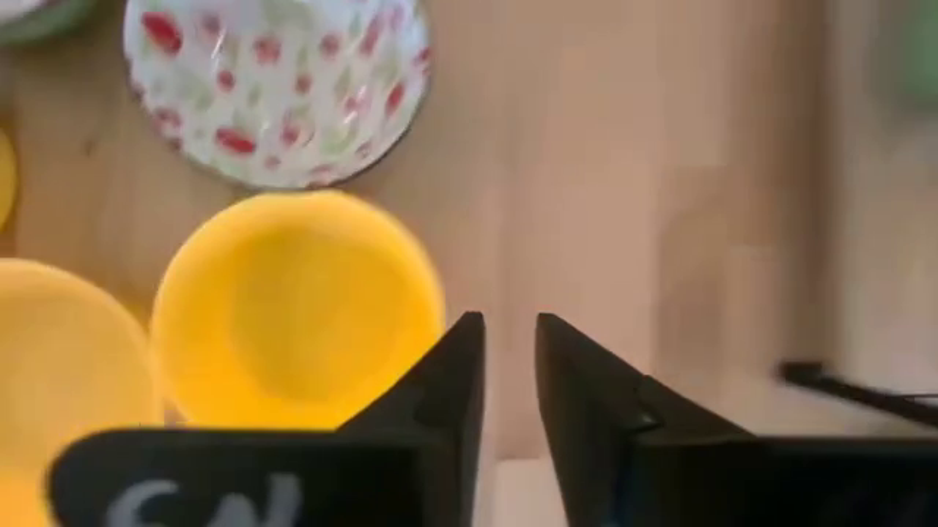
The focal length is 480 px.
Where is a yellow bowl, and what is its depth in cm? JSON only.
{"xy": [298, 312], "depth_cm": 23.3}
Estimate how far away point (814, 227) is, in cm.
29.6
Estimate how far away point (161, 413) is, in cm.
22.1
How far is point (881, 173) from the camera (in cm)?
25.5
